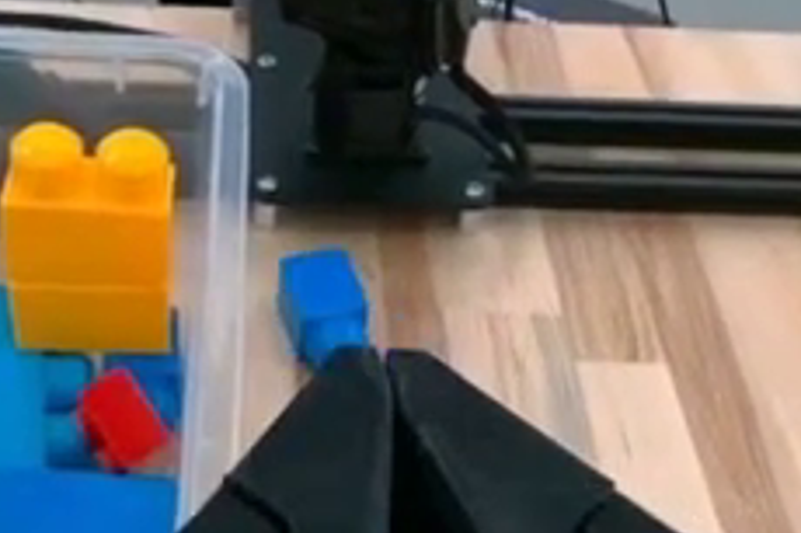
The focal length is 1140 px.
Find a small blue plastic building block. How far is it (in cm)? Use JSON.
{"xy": [322, 287], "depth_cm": 51.9}
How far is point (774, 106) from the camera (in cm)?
66.0
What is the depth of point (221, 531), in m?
0.068
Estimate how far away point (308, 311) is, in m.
0.509
